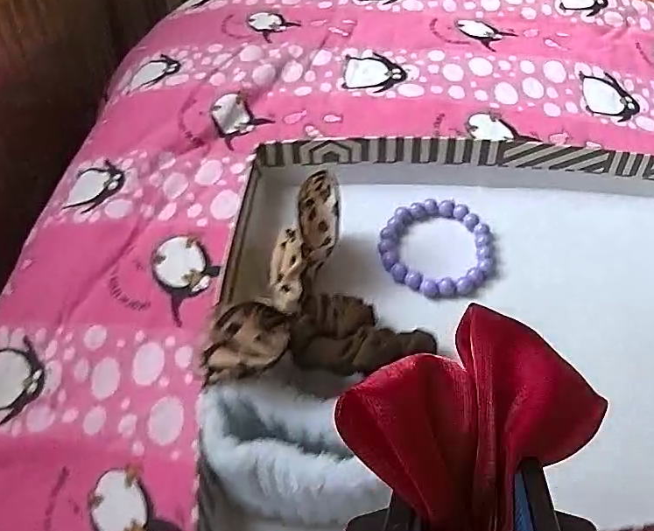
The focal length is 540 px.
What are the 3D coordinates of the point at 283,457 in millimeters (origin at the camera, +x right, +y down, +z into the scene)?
(-17, 66, 182)

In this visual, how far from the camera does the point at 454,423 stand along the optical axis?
0.330 ft

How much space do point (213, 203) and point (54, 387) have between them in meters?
0.145

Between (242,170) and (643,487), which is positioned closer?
(643,487)

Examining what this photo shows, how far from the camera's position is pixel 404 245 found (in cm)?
30.1

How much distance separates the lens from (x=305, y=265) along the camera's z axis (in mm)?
258

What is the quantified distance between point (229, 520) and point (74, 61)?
550mm

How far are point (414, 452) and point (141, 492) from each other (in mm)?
180

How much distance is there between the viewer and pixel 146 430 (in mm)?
242

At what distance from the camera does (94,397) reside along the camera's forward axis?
0.254 metres

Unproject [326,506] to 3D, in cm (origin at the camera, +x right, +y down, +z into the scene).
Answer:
(-0.3, 8.3, 17.7)

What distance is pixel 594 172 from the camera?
310mm

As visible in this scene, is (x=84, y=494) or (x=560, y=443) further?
(x=84, y=494)

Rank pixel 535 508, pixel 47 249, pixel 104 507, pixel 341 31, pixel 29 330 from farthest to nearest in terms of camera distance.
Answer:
1. pixel 341 31
2. pixel 47 249
3. pixel 29 330
4. pixel 104 507
5. pixel 535 508

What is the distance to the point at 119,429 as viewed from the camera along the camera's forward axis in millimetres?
243

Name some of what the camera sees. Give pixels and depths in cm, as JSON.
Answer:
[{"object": "red satin bow", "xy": [474, 422], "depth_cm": 10.3}]

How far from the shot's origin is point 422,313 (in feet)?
0.885

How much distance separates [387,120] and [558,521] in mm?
340
